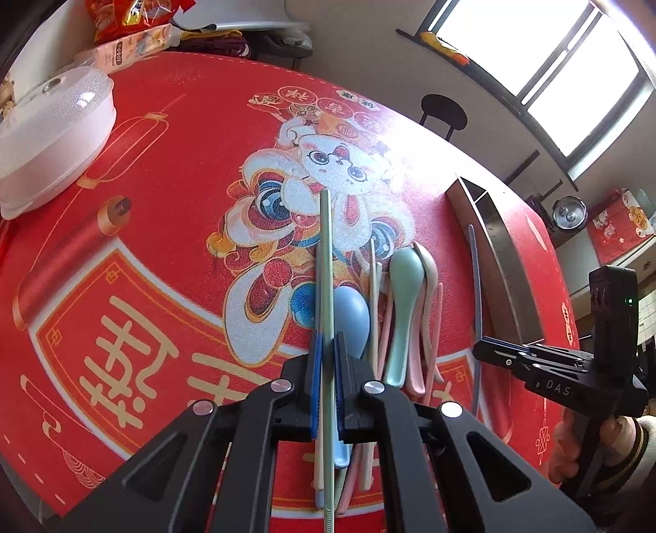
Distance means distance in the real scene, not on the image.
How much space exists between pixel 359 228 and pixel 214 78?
0.401 metres

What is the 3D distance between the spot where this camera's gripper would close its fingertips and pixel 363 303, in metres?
0.084

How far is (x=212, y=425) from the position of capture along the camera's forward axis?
6.1 cm

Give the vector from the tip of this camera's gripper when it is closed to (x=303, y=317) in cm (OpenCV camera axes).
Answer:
(-1.8, 0.1, 6.8)

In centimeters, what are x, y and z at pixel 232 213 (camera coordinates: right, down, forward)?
(-8.6, -5.5, 21.8)

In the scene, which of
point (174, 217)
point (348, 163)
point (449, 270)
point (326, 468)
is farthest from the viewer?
point (348, 163)

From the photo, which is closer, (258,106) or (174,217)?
(174,217)

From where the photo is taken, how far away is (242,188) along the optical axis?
0.773 ft

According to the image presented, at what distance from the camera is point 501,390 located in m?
0.235

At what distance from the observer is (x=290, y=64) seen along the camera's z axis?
2.809ft

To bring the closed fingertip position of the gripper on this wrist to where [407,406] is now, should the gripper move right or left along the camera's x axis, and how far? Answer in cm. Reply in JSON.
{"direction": "right", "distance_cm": 2.6}

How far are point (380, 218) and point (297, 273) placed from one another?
12.9 centimetres

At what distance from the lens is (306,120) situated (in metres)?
0.337

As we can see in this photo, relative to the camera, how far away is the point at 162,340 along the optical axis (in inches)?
5.92

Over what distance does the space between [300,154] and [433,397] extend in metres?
0.311

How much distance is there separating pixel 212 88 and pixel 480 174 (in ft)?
2.021

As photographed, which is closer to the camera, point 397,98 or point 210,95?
point 210,95

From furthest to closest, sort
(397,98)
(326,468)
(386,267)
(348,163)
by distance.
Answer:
1. (397,98)
2. (348,163)
3. (386,267)
4. (326,468)

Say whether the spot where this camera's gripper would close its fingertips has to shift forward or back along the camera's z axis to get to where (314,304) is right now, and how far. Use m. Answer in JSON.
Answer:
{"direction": "forward", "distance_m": 0.077}

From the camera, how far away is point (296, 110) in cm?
34.3

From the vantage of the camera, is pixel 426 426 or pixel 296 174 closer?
pixel 426 426

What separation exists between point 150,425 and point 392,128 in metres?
0.559

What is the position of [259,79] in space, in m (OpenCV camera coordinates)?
(-0.128, -0.370, 0.368)

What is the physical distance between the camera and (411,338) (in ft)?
0.710

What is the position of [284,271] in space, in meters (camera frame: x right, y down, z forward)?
(-0.035, -0.001, 0.211)

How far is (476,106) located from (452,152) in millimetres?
844

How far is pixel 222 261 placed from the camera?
0.641ft
